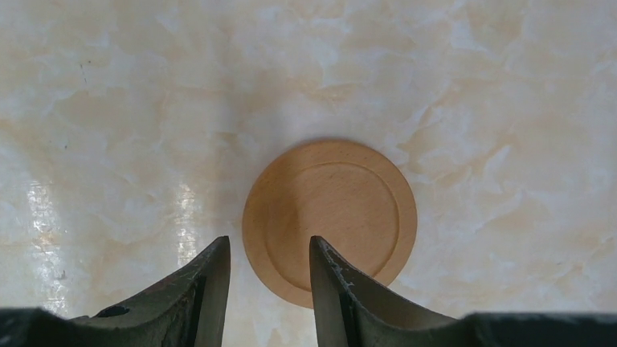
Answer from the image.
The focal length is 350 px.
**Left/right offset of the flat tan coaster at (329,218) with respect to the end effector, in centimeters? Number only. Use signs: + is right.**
3.0

